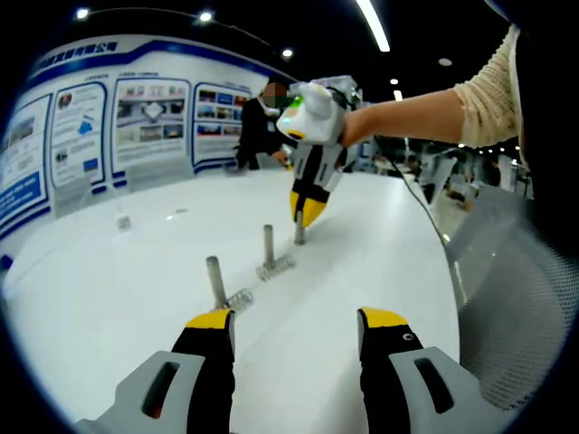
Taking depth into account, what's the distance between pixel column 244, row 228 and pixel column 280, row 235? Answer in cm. 7.8 centimetres.
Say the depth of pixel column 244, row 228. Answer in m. 0.376 metres.
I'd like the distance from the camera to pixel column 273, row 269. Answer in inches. 9.7 inches.
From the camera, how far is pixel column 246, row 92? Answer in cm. 229.2 centimetres.
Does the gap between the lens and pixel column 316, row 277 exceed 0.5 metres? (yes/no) No.
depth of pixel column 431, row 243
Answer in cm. 32.8 centimetres.
